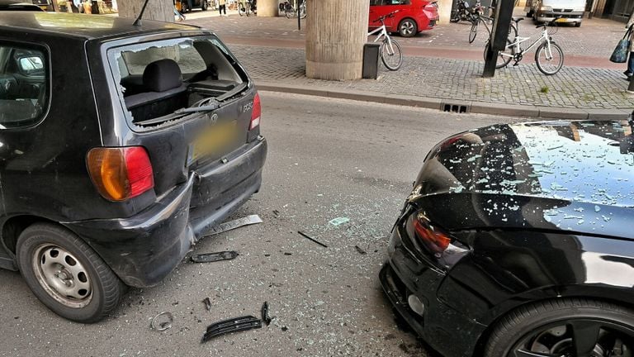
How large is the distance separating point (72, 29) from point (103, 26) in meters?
0.25

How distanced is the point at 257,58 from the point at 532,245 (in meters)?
11.2

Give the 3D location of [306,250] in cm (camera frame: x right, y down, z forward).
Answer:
(-8, 58, 345)

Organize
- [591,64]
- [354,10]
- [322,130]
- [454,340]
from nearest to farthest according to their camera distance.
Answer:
[454,340] < [322,130] < [354,10] < [591,64]

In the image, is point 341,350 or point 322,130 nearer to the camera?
point 341,350

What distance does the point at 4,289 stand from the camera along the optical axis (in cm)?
294

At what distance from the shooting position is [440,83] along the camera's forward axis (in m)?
9.32

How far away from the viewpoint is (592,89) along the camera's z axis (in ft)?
28.6

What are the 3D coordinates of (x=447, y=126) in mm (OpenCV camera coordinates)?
(2121, -855, 6996)

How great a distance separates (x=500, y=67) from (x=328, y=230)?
28.6 ft

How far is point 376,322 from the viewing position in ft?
8.87

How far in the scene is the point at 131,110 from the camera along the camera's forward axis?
286 cm

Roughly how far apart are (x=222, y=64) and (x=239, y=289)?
1.85 meters

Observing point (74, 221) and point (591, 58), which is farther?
point (591, 58)

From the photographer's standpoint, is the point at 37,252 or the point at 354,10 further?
the point at 354,10

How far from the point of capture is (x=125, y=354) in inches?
96.3

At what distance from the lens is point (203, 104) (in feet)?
9.58

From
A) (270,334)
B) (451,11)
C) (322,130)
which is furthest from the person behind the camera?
(451,11)

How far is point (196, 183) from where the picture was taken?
2838 mm

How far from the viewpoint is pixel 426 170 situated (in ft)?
9.27

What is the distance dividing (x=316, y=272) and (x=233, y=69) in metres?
1.80

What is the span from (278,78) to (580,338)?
28.2 feet

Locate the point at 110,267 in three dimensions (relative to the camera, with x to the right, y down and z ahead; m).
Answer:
(-1.21, 0.52, 2.52)
